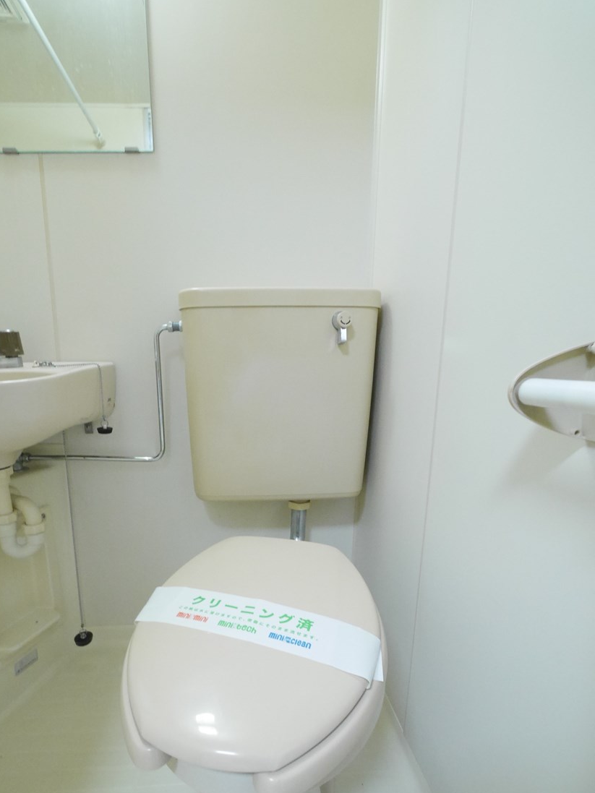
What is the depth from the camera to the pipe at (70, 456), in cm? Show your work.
Opposite edges: (23, 464), (179, 321)
True size across the view: about 49.1 cm
Size in pixels = sqrt((179 - 23)^2 + (464 - 321)^2) = 212 px
Focal length: about 370 px
Depth = focal length * true size / size in pixels = 370 * 49.1 / 212 = 85.7 cm
